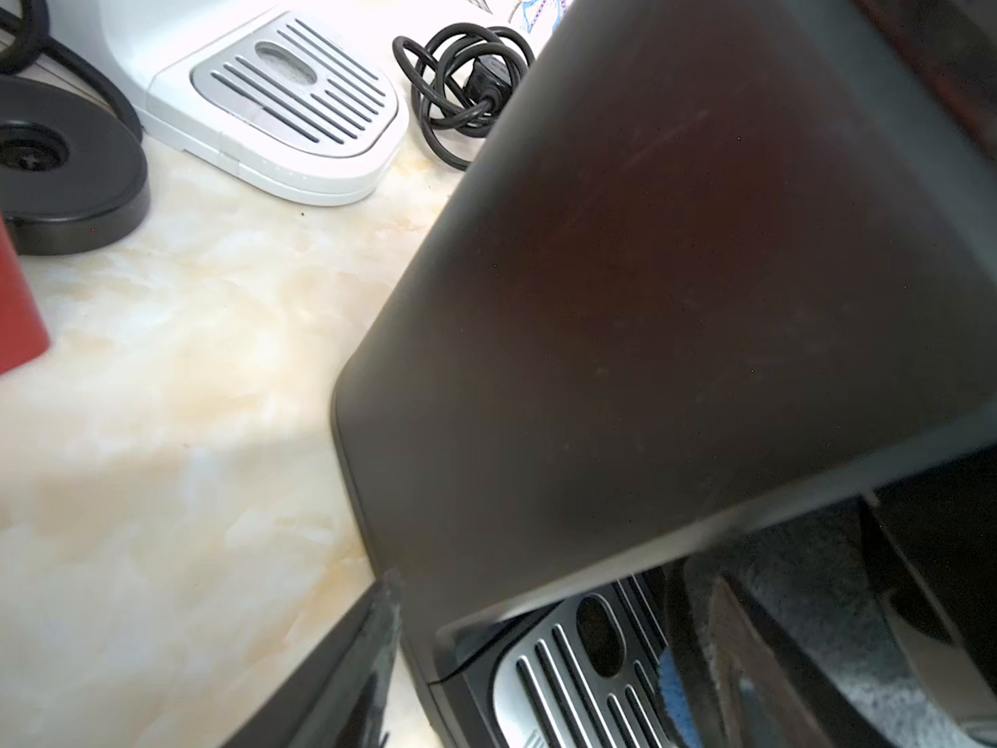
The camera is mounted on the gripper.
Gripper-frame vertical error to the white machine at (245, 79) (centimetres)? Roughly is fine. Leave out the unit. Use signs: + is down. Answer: -9
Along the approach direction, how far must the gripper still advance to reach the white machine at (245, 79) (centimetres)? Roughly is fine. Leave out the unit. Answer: 17
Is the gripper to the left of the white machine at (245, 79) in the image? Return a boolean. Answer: False
